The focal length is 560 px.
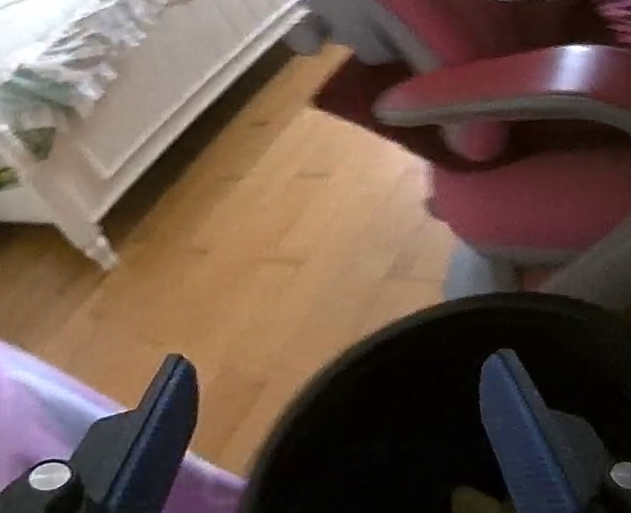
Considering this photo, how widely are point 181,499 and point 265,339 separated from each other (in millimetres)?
687

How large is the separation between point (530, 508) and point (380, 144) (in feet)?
4.85

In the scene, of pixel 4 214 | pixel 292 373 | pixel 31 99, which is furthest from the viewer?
pixel 4 214

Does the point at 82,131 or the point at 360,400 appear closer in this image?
the point at 360,400

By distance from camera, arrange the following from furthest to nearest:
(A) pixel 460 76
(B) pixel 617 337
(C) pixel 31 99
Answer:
(C) pixel 31 99
(A) pixel 460 76
(B) pixel 617 337

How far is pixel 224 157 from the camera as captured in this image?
1.95m

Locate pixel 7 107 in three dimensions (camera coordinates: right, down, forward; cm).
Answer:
(-96.9, -45.5, 151.2)

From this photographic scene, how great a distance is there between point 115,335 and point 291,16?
5.263ft

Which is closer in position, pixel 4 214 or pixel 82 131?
pixel 82 131

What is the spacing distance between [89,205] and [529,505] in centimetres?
184.2

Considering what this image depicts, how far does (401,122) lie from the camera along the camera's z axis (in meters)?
0.40

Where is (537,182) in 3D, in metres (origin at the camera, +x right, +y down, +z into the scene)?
(0.192, -0.063, 0.452)

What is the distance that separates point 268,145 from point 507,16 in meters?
1.46

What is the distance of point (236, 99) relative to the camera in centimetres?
233.4

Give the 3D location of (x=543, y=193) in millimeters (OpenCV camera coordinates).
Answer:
(194, -53, 445)

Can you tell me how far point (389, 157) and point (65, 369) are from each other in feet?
3.62

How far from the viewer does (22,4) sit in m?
3.16

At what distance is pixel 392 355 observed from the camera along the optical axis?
38.4 centimetres

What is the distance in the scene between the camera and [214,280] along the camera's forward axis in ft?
4.71

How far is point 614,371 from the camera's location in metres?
0.31

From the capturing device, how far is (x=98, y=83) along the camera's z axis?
1655mm

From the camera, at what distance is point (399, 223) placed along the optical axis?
1235 mm
